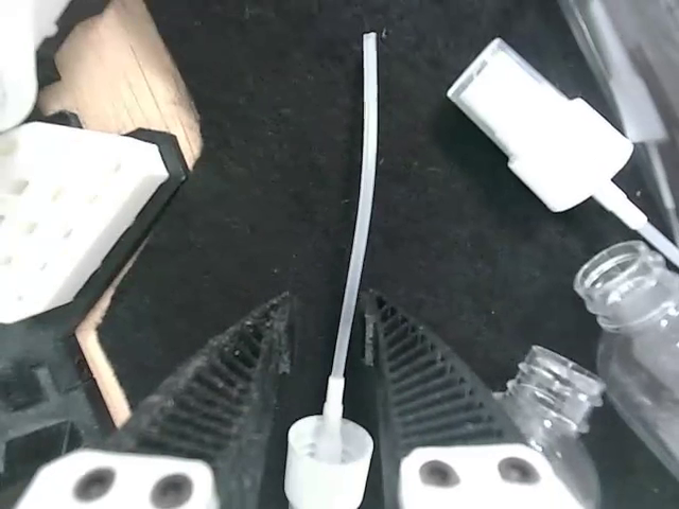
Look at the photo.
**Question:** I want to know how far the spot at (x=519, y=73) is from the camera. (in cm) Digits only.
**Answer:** 11.6

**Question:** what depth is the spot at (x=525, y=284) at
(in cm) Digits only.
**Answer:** 13.6

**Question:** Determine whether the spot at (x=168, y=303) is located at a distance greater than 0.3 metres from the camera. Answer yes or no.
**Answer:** no

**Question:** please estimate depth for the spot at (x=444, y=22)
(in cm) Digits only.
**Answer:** 13.0

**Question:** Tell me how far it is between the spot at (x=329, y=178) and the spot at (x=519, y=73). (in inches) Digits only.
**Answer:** 2.1

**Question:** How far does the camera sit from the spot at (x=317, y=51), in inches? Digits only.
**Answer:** 5.2

